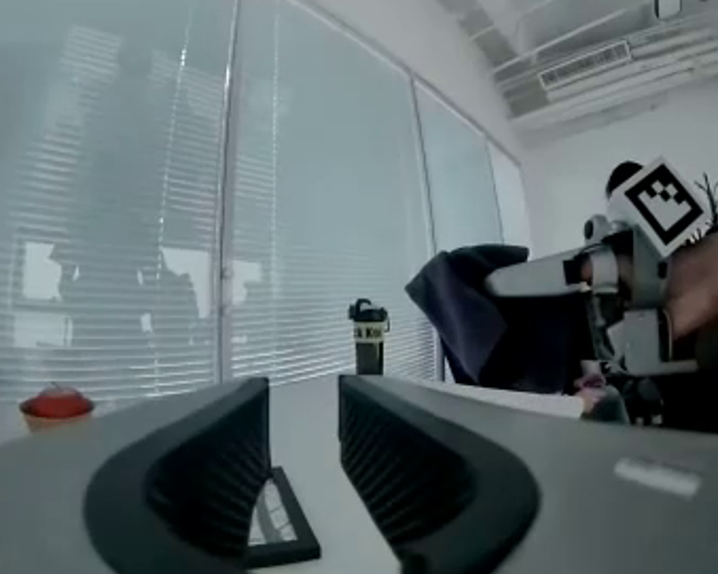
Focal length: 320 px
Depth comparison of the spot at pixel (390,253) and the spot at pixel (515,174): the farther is the spot at pixel (515,174).
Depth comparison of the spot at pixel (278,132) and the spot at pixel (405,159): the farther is the spot at pixel (405,159).
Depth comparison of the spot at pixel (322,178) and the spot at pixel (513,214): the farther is the spot at pixel (513,214).
